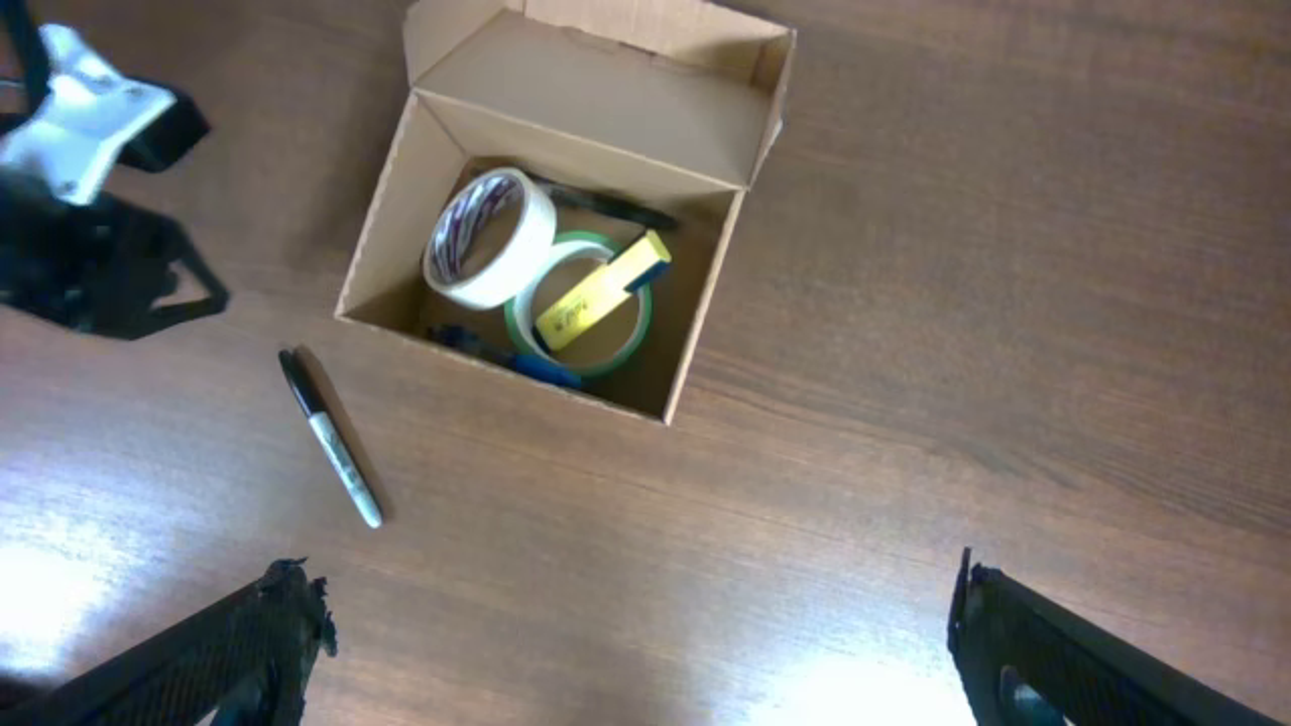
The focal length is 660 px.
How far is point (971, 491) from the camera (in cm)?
44.0
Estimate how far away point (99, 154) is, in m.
0.29
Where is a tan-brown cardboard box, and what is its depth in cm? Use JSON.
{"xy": [616, 93], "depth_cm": 39.7}
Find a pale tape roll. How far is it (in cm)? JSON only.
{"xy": [505, 188], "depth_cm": 43.2}
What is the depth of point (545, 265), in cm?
42.5
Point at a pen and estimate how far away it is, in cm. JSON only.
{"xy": [297, 376], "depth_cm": 44.8}
